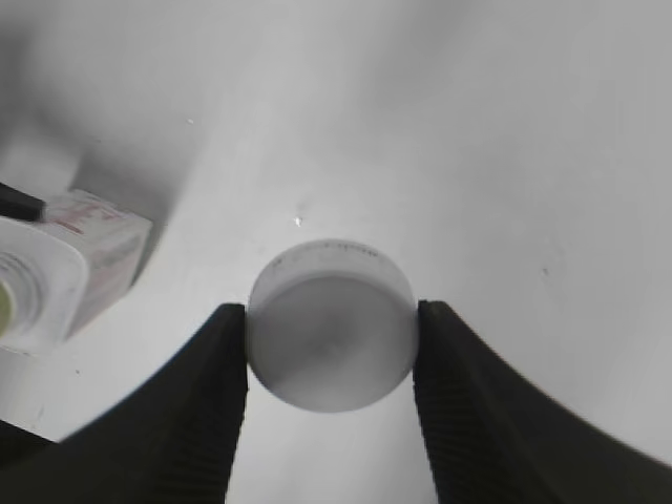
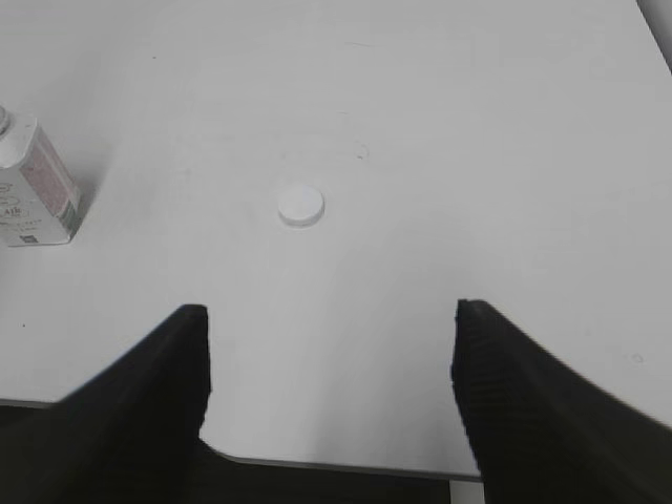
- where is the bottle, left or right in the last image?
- Left
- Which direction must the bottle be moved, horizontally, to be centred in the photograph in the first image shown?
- Right
